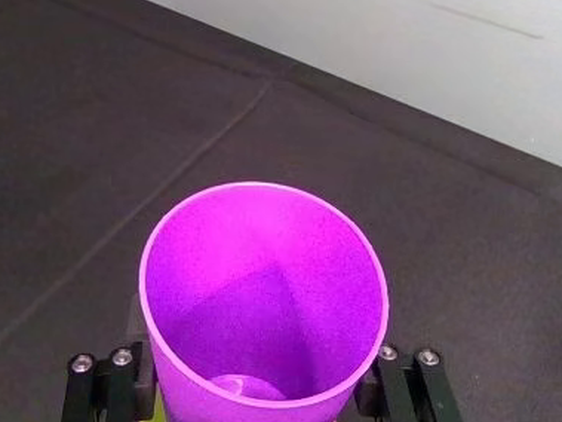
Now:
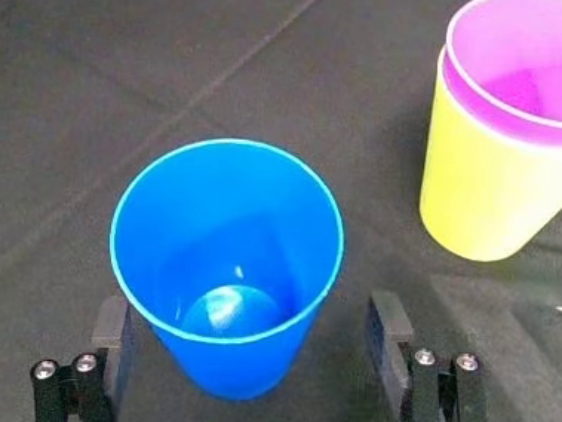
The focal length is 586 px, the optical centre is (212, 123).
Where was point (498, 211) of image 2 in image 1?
out of view
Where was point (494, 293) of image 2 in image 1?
out of view
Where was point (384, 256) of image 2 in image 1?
out of view
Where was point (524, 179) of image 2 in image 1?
out of view
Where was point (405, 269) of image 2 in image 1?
out of view
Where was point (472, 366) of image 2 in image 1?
on the gripper
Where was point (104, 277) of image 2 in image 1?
out of view
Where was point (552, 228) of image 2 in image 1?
out of view
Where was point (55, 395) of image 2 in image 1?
on the gripper
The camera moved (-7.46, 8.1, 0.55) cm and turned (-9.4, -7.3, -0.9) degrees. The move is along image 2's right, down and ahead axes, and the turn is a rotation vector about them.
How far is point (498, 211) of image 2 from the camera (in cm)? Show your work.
In image 1: out of view, so can't triangulate
Depth by eye ~ 20.3 cm
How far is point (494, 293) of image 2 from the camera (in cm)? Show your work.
In image 1: out of view, so can't triangulate
Depth by eye ~ 22.7 cm
